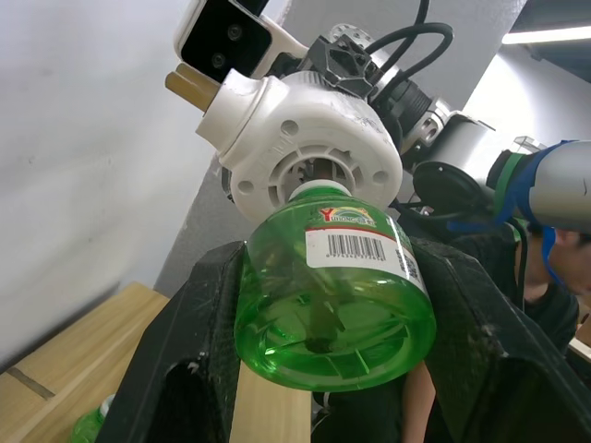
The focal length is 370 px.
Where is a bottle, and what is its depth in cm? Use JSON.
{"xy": [335, 317], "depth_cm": 7.3}
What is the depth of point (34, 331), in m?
0.42
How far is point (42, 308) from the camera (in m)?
0.42
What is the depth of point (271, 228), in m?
0.09
